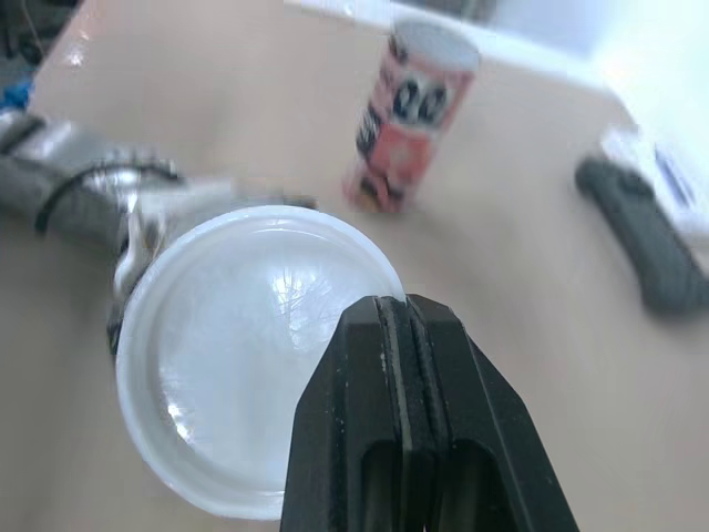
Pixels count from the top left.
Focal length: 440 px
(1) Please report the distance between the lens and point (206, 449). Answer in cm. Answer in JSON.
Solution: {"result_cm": 10.2}
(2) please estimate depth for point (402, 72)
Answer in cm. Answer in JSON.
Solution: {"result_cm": 29.8}
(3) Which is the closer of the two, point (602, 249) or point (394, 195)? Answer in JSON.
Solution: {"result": "point (394, 195)"}
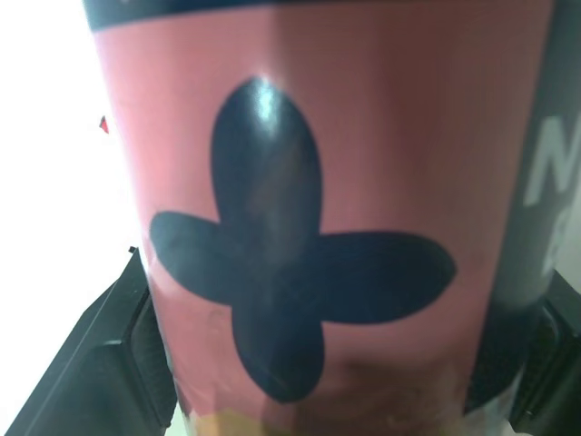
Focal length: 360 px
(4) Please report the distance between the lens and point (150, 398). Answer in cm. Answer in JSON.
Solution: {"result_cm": 6.3}
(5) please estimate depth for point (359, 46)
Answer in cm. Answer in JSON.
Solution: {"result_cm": 3.5}
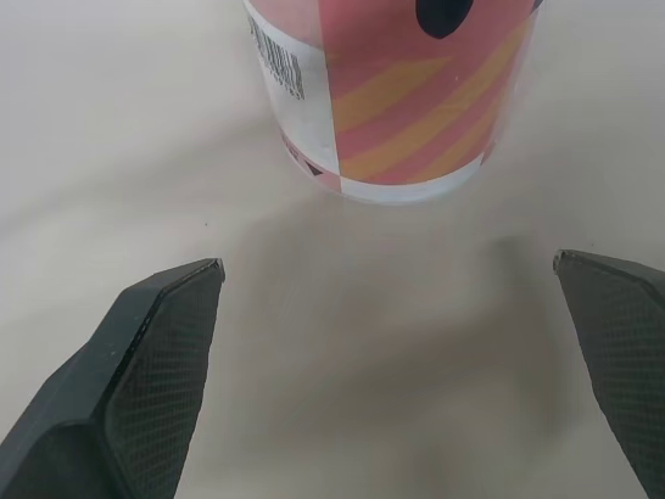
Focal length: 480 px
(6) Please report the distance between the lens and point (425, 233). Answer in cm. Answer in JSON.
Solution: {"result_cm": 14.1}
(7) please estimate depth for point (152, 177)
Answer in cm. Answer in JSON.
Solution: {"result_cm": 15.7}
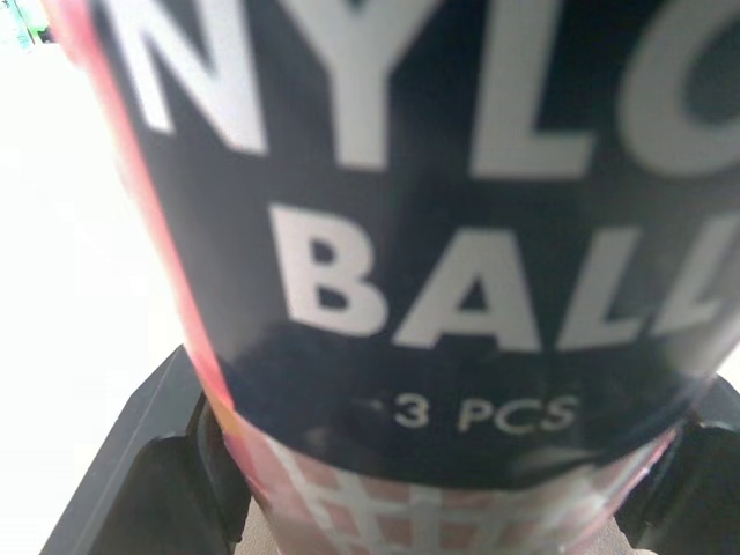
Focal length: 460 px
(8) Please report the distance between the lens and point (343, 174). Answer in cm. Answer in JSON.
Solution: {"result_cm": 4.0}
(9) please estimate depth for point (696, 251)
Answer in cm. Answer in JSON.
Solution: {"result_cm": 4.4}
